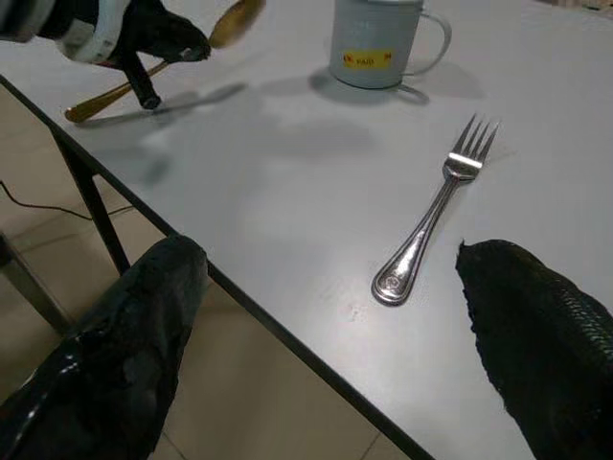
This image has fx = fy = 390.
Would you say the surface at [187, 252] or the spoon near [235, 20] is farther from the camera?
the spoon near [235, 20]
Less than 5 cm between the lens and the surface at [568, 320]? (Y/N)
N
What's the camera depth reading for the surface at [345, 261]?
22.9 cm
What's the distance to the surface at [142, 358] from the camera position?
6.5 cm
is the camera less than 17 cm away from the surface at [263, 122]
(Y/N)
N
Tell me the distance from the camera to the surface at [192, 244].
9.5 cm
